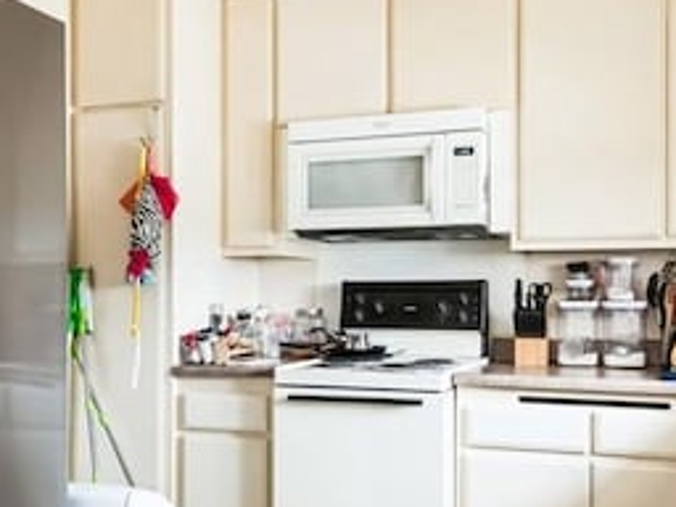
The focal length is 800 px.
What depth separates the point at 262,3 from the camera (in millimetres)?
3171

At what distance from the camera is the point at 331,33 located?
3.04 metres

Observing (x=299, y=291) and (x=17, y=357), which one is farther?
(x=299, y=291)

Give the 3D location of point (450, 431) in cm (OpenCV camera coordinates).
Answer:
(36, 56, 246)

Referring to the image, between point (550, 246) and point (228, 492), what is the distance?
1.42 m

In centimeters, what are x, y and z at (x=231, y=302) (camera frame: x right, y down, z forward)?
(-42, 20, 323)

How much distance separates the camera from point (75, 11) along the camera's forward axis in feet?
10.3

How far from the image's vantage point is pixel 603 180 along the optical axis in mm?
2637

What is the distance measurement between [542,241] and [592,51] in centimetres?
65

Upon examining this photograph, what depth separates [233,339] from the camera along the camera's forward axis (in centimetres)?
304

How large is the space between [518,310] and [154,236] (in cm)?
133

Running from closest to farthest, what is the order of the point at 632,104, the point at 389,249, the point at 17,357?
the point at 17,357 → the point at 632,104 → the point at 389,249

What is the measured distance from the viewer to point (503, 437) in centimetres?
241

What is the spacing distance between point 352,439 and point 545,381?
0.64 m

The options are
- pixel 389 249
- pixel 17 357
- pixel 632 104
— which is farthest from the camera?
pixel 389 249

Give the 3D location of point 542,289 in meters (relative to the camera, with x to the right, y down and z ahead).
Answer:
(0.76, 0.13, 2.89)

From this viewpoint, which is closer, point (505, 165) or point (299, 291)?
point (505, 165)

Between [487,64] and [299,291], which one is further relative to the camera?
[299,291]

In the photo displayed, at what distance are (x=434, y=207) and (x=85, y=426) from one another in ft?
4.97

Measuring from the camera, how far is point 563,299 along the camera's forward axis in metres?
2.86

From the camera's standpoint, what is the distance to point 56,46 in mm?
1825

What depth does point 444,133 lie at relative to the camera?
272 cm

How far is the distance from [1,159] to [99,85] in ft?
4.97
